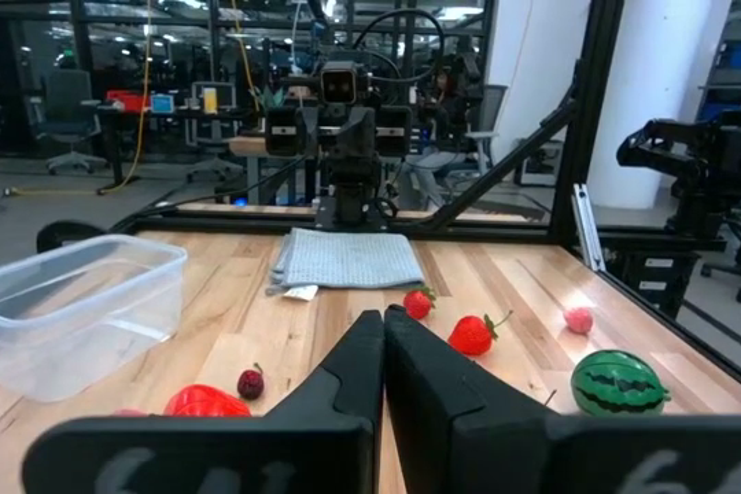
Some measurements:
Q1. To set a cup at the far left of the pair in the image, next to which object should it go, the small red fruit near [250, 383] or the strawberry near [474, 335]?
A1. the small red fruit

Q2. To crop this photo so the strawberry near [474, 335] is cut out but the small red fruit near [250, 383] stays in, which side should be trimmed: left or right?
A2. right

